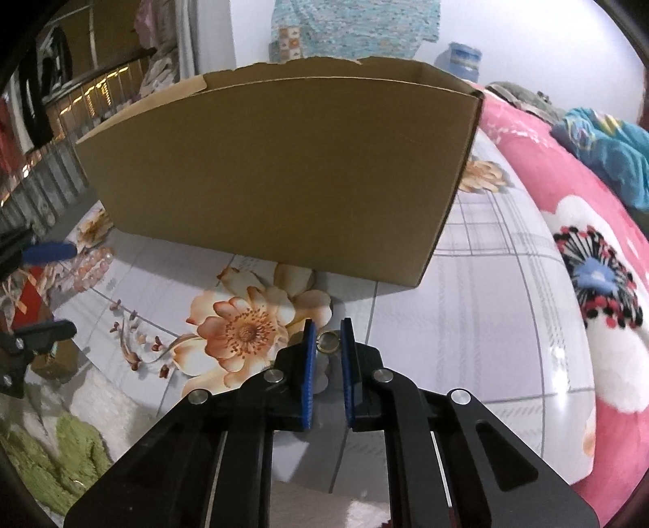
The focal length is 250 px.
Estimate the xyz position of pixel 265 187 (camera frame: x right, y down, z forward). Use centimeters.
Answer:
(-3.1, -3.8, 11.1)

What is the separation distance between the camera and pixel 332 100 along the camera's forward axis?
0.234ft

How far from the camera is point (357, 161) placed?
9.0cm

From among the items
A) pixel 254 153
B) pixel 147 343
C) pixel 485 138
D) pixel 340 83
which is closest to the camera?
pixel 340 83

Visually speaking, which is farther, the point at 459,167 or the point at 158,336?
the point at 158,336

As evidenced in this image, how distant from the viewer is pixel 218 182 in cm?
11.4

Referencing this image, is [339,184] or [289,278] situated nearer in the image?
[339,184]

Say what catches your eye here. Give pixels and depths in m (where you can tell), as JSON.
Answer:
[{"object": "cardboard box", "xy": [280, 178], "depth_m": 0.105}, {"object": "small gold ring", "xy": [329, 340]}]

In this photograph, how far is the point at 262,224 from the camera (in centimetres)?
13.4

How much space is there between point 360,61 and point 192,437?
32.3 centimetres

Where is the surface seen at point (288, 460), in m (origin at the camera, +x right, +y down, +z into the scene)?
(-0.020, 0.088, 0.088)

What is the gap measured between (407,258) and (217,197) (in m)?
0.108

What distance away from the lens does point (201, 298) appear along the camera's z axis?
14.5cm

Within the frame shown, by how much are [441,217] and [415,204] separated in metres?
0.014

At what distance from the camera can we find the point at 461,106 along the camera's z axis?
61 mm

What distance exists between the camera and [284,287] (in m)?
0.149

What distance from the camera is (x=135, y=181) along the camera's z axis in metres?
0.125

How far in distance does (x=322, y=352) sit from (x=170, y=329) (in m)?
0.097
